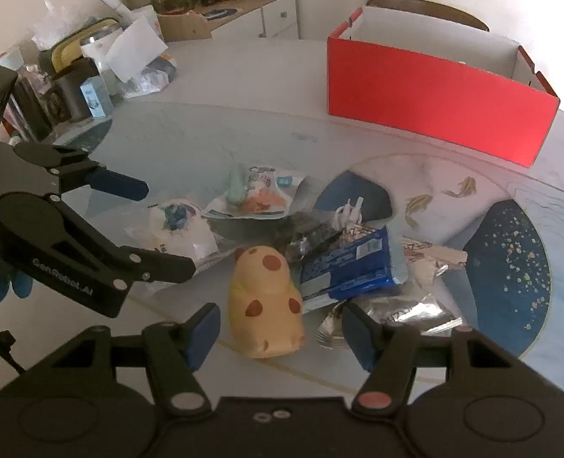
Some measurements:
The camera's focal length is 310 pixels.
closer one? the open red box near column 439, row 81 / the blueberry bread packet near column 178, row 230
the blueberry bread packet
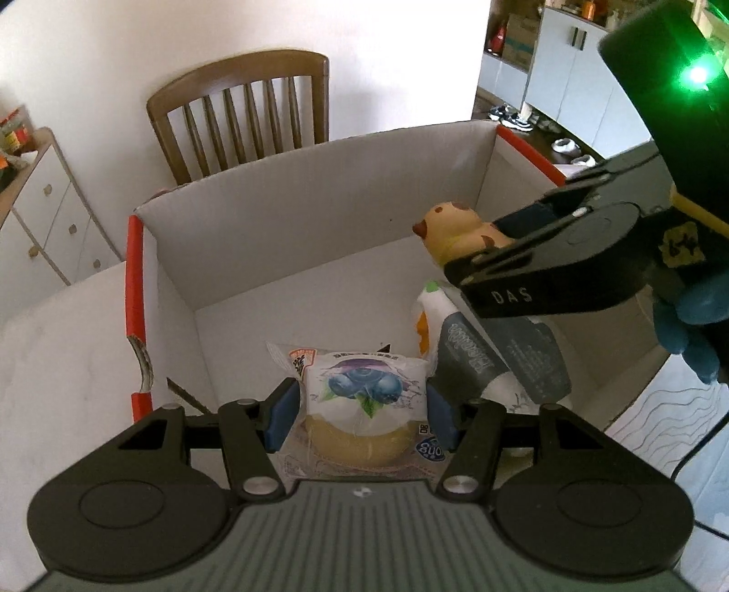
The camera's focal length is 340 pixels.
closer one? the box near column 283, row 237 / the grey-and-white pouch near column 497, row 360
the grey-and-white pouch
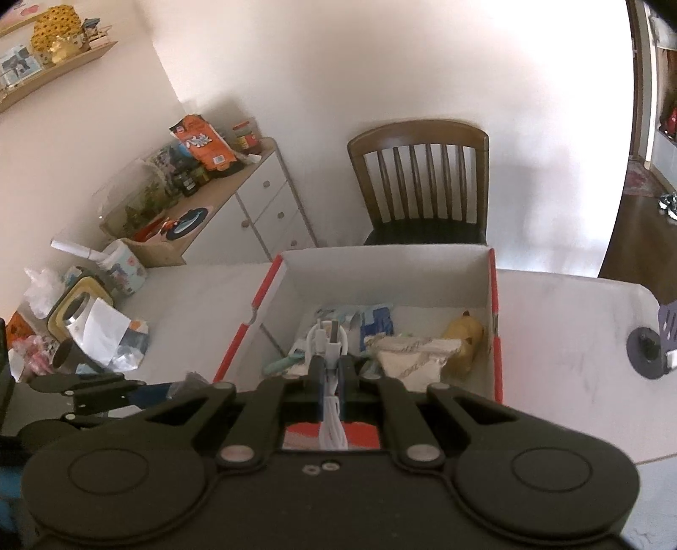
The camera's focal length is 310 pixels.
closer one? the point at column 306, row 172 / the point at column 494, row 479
the point at column 494, row 479
